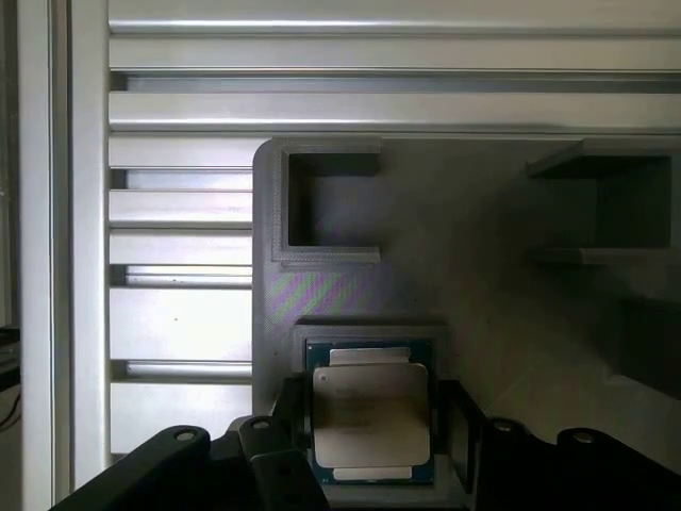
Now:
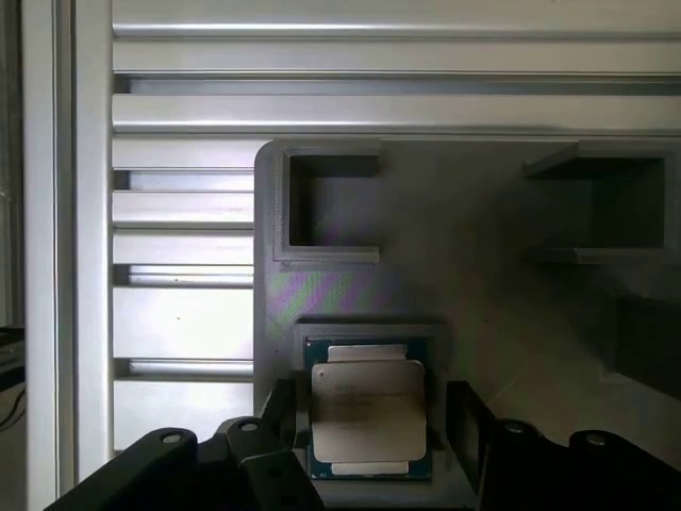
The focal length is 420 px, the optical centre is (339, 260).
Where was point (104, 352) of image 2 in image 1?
[101, 354]
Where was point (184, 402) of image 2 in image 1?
[182, 405]
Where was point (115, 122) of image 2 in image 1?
[112, 121]
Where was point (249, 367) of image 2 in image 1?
[248, 369]
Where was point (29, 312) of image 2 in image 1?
[24, 313]
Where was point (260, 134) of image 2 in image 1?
[259, 132]
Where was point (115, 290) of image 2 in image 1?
[112, 290]
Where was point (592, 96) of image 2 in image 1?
[595, 94]
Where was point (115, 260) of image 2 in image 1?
[112, 260]
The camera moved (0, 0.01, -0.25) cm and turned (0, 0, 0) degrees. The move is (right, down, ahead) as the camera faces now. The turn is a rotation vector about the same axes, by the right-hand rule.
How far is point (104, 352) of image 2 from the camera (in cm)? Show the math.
In image 1: (101, 354)
Lens distortion: small
Without the rotation = (101, 354) rotated by (0, 0, 0) degrees = (101, 354)
Shift in x = 101 − 104 = -3 px, too small to triangulate
Depth by eye ≈ 17.6 cm
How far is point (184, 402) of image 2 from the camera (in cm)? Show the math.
In image 1: (182, 405)
Lens distortion: small
Without the rotation = (182, 405) rotated by (0, 0, 0) degrees = (182, 405)
Shift in y = 405 − 402 = 3 px, too small to triangulate
Depth by eye ≈ 17.6 cm
